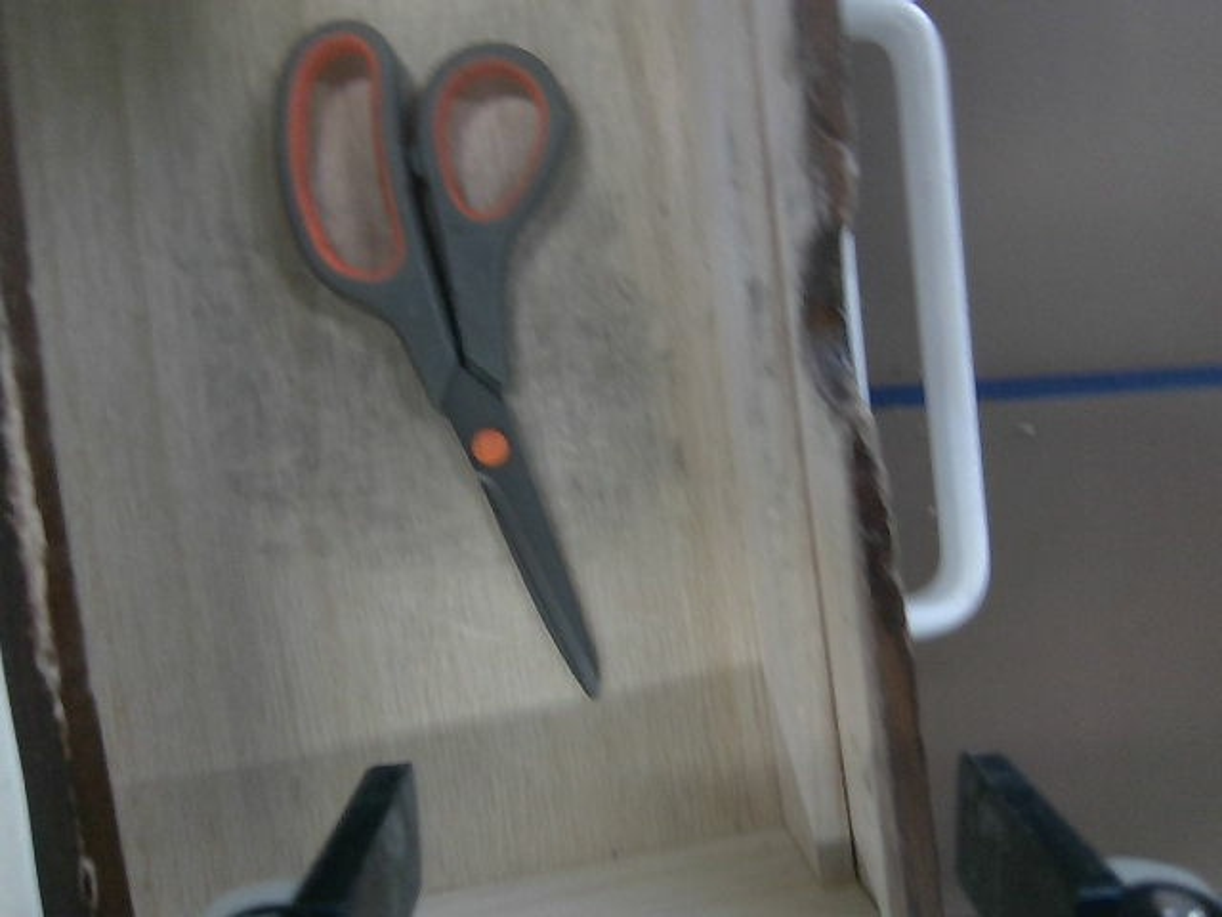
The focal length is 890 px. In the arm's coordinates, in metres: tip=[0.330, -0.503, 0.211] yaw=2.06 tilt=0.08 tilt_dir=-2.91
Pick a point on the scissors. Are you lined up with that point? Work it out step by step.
Scissors: at (430, 276)
Spot straight below the gripper: (652, 648)
Offset right in the image ≈ -0.059 m
Offset up in the image ≈ 0.107 m
Image right, in the arm's axes = (cos(yaw), sin(yaw)) = (cos(2.06), sin(2.06)) = (-0.470, 0.883)
Image up, in the arm's axes = (-sin(yaw), cos(yaw)) = (-0.883, -0.470)
Move = offset right * image right + offset up * image up = -0.059 * (-0.470, 0.883) + 0.107 * (-0.883, -0.470) = (-0.067, -0.102) m
Target = tip + move = (0.330, -0.503) + (-0.067, -0.102) = (0.263, -0.605) m
Length of the move = sqrt((-0.067)^2 + (-0.102)^2) = 0.122 m
Lined up (within 0.02 m)? 0.122 >= 0.02, so no
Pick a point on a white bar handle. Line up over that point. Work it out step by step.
White bar handle: at (936, 224)
Spot straight below the gripper: (652, 648)
Offset right in the image ≈ 0.070 m
Offset up in the image ≈ 0.114 m
Image right, in the arm's axes = (cos(yaw), sin(yaw)) = (cos(2.06), sin(2.06)) = (-0.470, 0.883)
Image up, in the arm's axes = (-sin(yaw), cos(yaw)) = (-0.883, -0.470)
Move = offset right * image right + offset up * image up = 0.070 * (-0.470, 0.883) + 0.114 * (-0.883, -0.470) = (-0.134, 0.008) m
Target = tip + move = (0.330, -0.503) + (-0.134, 0.008) = (0.196, -0.495) m
Length of the move = sqrt((-0.134)^2 + 0.008^2) = 0.134 m
Already lined up (within 0.02 m)? 0.134 >= 0.02, so no
